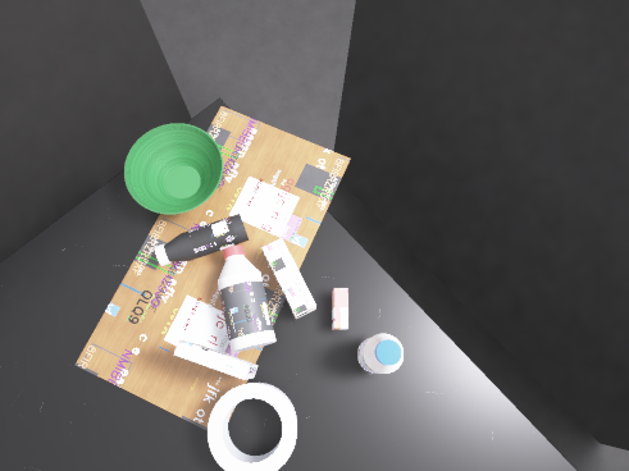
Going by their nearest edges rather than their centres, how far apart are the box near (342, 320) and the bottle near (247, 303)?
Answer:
8.1 centimeters
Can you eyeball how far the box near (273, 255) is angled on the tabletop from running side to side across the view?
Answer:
63 deg
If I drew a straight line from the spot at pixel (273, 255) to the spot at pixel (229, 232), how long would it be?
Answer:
7.1 centimeters
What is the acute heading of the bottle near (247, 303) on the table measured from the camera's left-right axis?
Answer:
76 deg
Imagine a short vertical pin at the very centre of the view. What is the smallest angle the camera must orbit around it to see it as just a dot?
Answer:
17 deg
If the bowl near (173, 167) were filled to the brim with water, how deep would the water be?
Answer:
5.2 centimeters
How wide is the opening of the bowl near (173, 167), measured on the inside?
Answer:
13.8 centimeters
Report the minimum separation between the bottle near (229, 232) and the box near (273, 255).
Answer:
2.6 centimeters
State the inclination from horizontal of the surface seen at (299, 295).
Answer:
0 deg
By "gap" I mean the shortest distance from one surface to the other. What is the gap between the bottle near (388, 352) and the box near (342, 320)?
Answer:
2.8 centimeters
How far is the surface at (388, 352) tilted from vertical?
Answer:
90 deg
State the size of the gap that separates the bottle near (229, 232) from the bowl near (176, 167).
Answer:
2.9 centimeters
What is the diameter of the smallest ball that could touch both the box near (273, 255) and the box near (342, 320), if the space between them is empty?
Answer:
2.4 centimeters
